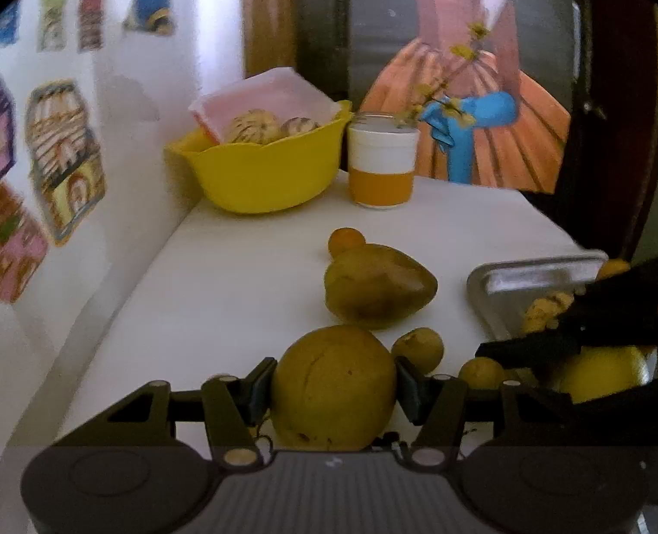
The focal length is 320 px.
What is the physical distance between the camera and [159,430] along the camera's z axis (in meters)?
0.063

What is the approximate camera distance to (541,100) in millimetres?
593

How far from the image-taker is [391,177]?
34.6 cm

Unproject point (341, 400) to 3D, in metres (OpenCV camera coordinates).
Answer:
(0.005, 0.050, 0.113)

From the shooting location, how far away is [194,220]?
35.7 cm

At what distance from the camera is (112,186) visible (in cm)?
21.1

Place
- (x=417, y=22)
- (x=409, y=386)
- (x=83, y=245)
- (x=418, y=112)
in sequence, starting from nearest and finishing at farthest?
(x=409, y=386) < (x=83, y=245) < (x=418, y=112) < (x=417, y=22)

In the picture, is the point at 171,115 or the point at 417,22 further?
the point at 417,22

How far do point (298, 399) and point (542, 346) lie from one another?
0.119 meters

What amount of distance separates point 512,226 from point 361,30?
50.7cm

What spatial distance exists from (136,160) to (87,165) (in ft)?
0.271

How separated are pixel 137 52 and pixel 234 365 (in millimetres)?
305

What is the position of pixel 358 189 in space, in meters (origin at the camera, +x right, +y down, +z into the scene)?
(0.034, -0.091, 0.367)

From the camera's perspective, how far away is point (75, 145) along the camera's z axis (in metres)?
0.156

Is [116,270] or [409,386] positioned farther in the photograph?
[116,270]

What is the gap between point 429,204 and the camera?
1.260 ft

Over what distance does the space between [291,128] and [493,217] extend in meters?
0.262

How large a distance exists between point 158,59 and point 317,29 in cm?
41.1

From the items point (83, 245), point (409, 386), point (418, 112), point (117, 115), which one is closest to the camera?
point (409, 386)

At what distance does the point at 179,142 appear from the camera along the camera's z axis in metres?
0.325

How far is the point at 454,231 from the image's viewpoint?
325 mm

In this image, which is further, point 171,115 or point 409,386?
point 171,115

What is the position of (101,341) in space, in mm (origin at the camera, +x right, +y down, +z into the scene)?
(-170, 53, 190)
